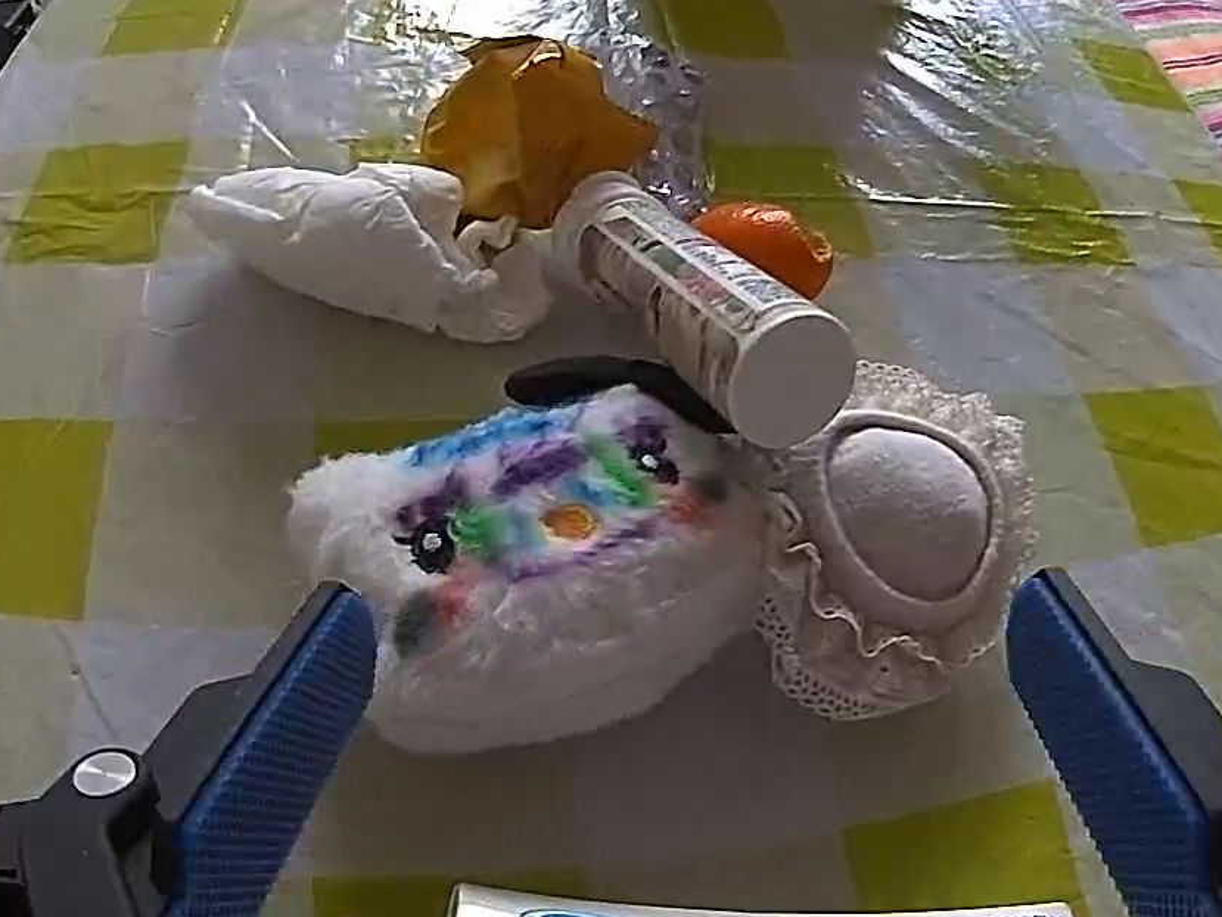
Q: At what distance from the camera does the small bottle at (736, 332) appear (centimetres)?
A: 17.2 centimetres.
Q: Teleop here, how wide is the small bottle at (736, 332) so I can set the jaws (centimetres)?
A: 2.6 centimetres.
